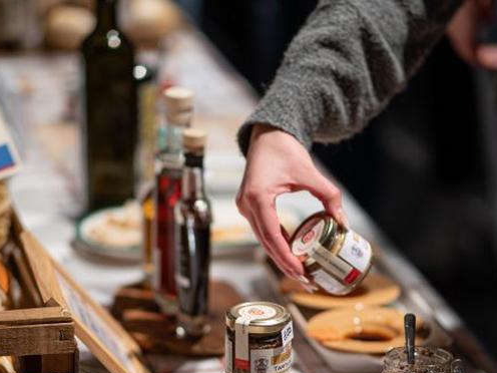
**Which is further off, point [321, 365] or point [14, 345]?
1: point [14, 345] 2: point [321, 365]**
2

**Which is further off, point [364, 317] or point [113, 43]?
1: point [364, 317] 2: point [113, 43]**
2

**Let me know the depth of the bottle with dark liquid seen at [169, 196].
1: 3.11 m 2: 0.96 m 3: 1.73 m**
3

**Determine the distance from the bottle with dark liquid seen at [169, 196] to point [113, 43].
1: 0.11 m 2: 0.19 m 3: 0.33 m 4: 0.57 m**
3

